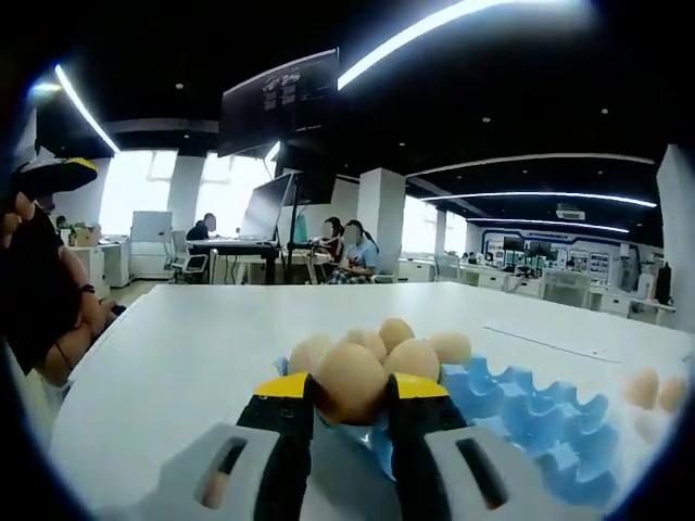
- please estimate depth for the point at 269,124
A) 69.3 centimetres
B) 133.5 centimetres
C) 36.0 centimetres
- A
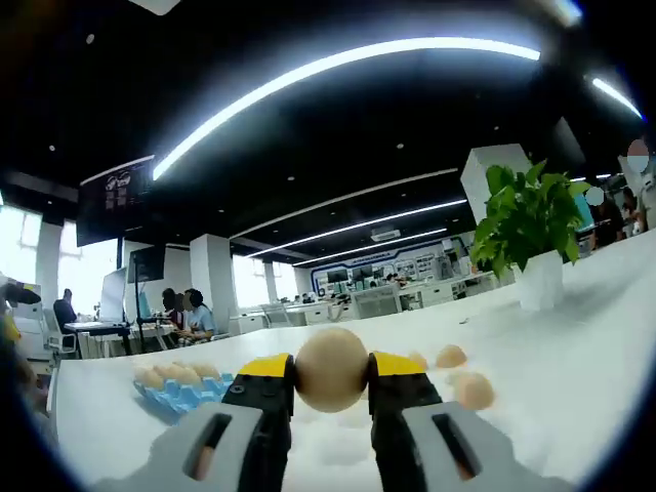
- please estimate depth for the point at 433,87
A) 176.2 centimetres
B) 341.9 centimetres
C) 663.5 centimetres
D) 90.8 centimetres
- A
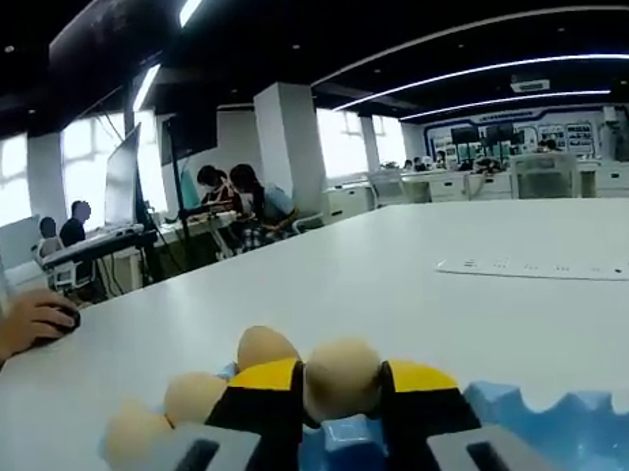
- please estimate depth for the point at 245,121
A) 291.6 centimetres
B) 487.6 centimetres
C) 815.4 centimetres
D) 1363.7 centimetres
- B
